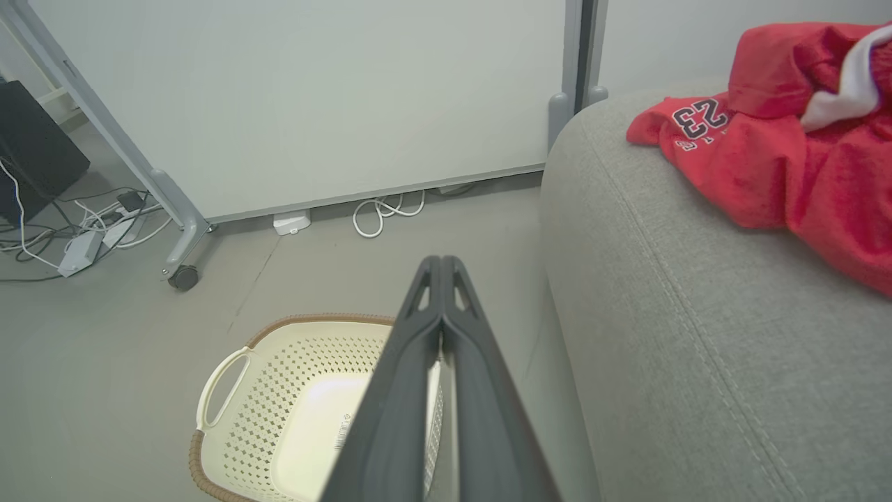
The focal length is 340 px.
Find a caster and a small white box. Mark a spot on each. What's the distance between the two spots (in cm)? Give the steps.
Caster: at (184, 279), depth ≈ 81.6 cm
Small white box: at (289, 222), depth ≈ 90.9 cm
Gap across the image ≈ 26.6 cm
Depth gap = 90.9 - 81.6 = 9.3 cm
Straight-line distance = √(gap across the image² + depth gap²) = √(26.6² + 9.3²) = 28.2 cm
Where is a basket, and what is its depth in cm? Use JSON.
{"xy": [265, 450], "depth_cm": 47.9}
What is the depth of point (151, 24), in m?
0.59
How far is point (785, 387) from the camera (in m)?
0.16
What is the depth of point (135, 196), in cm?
115.6
